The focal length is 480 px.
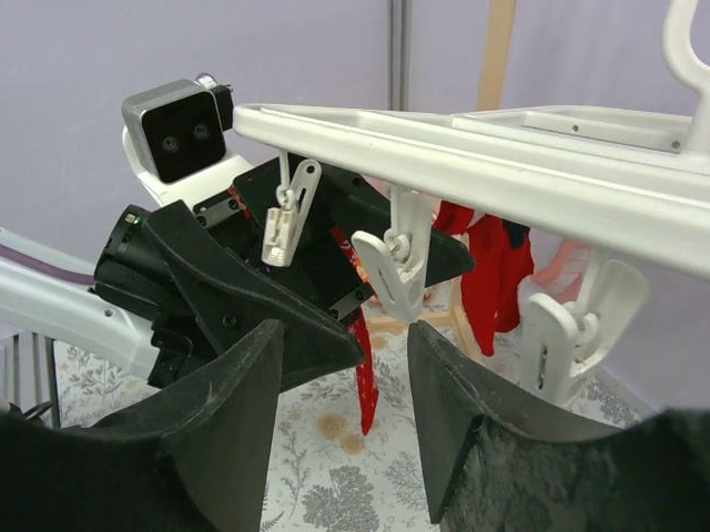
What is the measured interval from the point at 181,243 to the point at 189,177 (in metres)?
0.07

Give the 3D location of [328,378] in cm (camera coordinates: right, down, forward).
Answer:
(-3.9, 16.7, 70.9)

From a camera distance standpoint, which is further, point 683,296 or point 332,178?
point 683,296

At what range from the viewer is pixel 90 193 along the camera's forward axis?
2.436 ft

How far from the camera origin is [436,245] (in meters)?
0.23

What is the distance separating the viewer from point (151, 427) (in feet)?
0.23

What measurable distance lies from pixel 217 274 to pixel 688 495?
19.3 cm

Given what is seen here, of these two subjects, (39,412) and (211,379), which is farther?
(39,412)

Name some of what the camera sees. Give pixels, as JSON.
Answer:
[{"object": "hanger", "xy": [538, 165]}]

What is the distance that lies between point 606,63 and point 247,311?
0.54m

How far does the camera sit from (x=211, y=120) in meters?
0.27

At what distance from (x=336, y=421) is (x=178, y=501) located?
0.62 metres

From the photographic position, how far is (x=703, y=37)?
46.8cm

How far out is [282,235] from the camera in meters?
0.23

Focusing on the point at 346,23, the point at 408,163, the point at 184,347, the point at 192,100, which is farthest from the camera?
the point at 346,23

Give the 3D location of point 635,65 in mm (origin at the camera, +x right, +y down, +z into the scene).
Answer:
(303, -217, 522)

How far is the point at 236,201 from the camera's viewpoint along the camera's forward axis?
257mm

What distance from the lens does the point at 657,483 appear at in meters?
0.04
